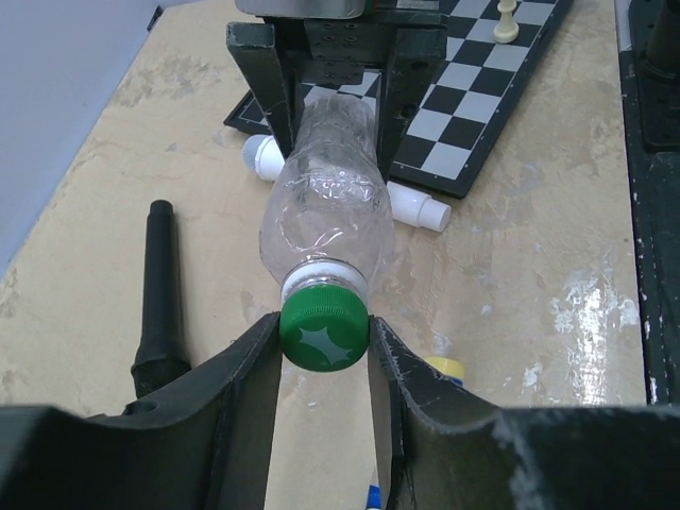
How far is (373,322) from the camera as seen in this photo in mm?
137

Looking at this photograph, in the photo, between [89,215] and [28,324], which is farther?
[89,215]

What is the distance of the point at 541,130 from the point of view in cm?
40.0

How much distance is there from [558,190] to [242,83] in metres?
0.433

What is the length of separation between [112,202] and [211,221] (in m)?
0.171

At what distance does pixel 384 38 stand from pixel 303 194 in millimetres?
82

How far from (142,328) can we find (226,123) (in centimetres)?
26.8

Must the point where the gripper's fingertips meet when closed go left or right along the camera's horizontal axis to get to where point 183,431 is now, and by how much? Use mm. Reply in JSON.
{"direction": "left", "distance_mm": 17}

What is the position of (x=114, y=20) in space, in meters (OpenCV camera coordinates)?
(-0.397, -0.405, 0.698)

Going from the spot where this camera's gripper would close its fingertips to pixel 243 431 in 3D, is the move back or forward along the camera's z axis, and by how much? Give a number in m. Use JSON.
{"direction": "back", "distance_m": 0.048}

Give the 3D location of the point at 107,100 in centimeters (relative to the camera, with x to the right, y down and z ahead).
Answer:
(-38.8, -25.6, 66.5)

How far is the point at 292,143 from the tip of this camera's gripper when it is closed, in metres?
0.121

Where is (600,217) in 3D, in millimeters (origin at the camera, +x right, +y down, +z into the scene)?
(213, -34, 344)

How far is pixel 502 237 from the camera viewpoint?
1.182ft

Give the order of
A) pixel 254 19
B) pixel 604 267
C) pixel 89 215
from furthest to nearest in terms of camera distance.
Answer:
1. pixel 254 19
2. pixel 89 215
3. pixel 604 267

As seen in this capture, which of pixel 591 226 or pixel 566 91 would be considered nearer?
pixel 591 226

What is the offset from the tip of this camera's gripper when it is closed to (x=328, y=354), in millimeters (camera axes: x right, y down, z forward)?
(2, 7, -11)

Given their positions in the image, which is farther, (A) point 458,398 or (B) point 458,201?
(B) point 458,201

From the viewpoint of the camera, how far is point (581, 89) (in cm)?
40.8

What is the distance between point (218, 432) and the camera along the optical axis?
8.0cm

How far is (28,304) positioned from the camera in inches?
19.38

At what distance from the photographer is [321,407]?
1.106 feet

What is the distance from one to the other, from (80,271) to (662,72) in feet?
2.114

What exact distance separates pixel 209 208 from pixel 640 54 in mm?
467

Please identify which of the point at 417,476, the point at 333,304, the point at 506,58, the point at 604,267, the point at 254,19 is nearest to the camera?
the point at 417,476

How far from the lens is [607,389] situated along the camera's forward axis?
28.6 cm

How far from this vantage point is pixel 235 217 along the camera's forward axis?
1.508ft
